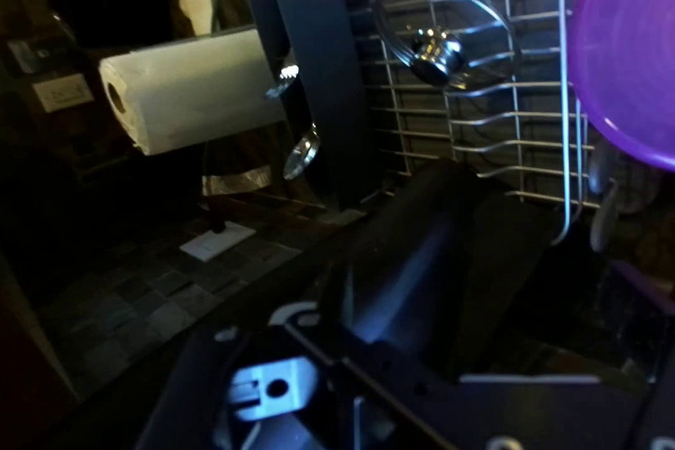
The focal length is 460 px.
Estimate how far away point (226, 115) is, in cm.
67.7
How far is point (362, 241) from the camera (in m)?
0.422
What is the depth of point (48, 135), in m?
1.270
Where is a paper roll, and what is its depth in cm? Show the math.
Position in the image: (186, 86)
Opposite edges: (179, 43), (204, 141)
Span in the image = √((204 - 179)² + (141 - 43)²) = 101 px
Actual span ≈ 13.8 cm
Distance from the camera = focal length · actual span / span in the image = 460 · 13.8 / 101 = 62.9 cm
